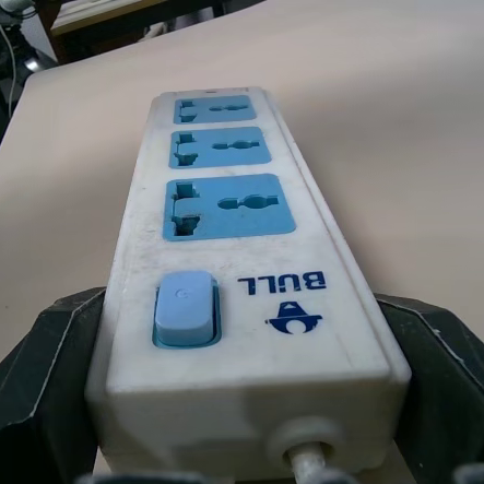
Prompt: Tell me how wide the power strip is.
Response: ~0.053 m

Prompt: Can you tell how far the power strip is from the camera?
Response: ~0.090 m

